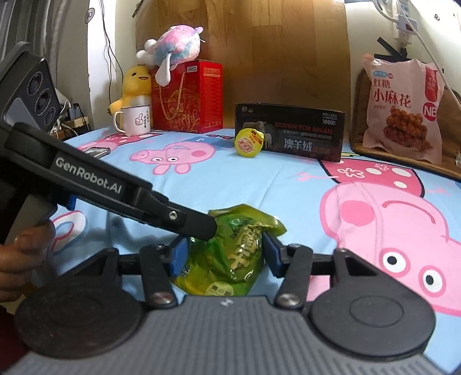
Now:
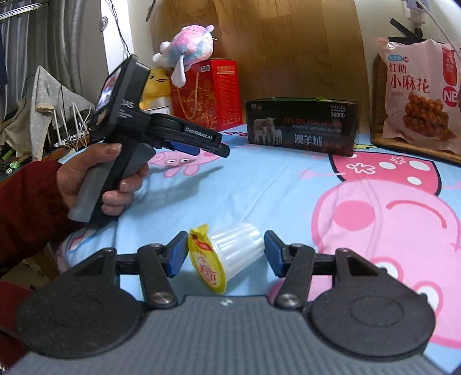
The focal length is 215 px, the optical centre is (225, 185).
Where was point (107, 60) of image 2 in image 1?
[87, 53]
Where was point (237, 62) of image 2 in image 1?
[224, 66]
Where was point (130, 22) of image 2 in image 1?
[116, 17]
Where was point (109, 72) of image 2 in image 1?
[89, 66]
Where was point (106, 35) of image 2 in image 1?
[90, 27]
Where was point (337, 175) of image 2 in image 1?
[331, 178]
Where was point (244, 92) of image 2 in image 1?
[226, 96]
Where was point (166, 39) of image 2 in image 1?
[151, 37]
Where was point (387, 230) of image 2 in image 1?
[388, 225]
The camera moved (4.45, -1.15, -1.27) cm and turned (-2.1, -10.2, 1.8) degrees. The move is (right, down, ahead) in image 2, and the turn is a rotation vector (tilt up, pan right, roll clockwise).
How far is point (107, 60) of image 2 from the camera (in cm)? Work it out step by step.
Match in image 1: (87, 53)
Lens distortion: too large to triangulate
Estimated depth ~ 71.3 cm
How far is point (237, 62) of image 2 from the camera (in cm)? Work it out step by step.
Match in image 1: (224, 66)
Lens distortion: too large to triangulate
Estimated depth ~ 57.0 cm
